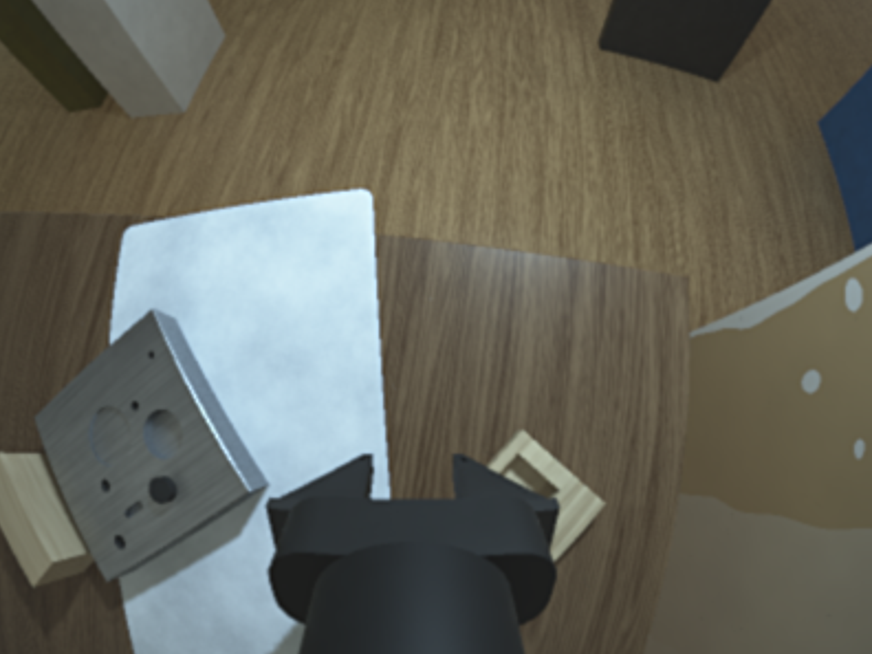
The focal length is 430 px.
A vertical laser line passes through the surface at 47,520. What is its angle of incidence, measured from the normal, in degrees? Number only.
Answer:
90
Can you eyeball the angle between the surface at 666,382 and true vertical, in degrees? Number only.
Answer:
90
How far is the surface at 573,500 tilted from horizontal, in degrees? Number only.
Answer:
0
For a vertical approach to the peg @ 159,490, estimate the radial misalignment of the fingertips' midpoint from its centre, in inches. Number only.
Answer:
7
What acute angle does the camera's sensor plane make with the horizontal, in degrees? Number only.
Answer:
12
